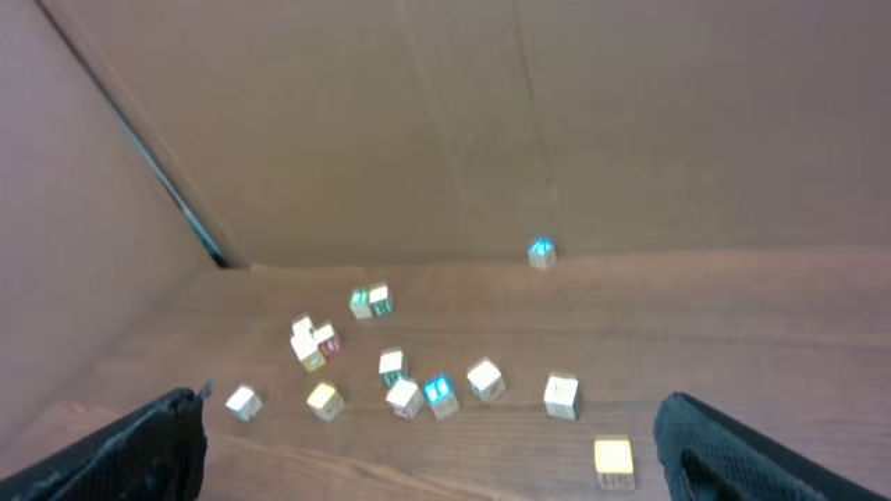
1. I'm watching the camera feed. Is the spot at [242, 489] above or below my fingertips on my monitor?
below
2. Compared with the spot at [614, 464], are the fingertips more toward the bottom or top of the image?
top
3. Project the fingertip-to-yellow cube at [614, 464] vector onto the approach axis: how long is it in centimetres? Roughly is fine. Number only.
21
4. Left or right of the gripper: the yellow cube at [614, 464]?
right
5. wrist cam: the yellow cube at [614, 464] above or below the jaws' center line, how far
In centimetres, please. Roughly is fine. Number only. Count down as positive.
27
